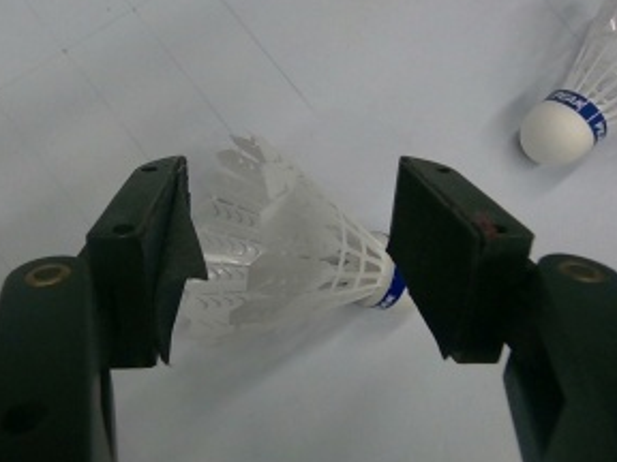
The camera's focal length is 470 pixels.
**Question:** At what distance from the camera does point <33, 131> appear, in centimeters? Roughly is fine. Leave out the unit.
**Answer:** 15

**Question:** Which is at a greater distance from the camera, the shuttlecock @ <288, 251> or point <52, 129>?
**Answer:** point <52, 129>

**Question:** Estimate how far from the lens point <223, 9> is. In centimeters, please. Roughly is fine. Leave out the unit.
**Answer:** 18

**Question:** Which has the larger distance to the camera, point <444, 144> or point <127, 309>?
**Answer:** point <444, 144>

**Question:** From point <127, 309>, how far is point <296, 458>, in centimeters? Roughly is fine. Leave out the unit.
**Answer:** 11

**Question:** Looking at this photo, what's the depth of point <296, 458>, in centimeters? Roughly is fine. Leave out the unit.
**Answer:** 16

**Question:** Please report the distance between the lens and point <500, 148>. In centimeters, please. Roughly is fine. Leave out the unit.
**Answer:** 20

